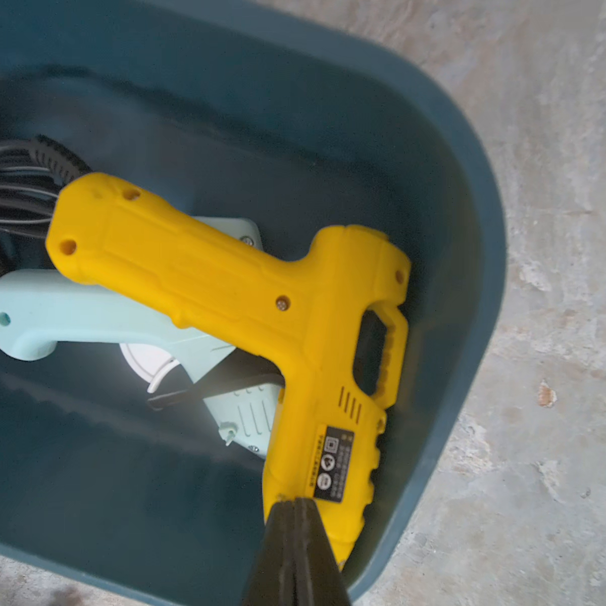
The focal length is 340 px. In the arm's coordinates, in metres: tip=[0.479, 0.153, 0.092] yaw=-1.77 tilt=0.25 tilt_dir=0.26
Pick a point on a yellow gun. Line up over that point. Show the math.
Yellow gun: pixel (288, 310)
Going straight down, the gripper lands at: (297, 495)
Error right in the picture ≈ -0.004 m
Error up in the picture ≈ 0.051 m
Picture right, in the arm's axes = (cos(yaw), sin(yaw)) = (cos(-1.77), sin(-1.77)) = (-0.198, -0.980)
Picture up, in the arm's axes = (-sin(yaw), cos(yaw)) = (0.980, -0.198)
Move = error right · picture right + error up · picture up = -0.004 · (-0.198, -0.980) + 0.051 · (0.980, -0.198) = (0.051, -0.006) m
Goal = tip + move = (0.479, 0.153) + (0.051, -0.006) = (0.530, 0.147) m
Length of the move = √(0.051² + (-0.006)²) = 0.051 m
Lined up before moving (within 0.02 m)? 0.051 ≥ 0.02, so no
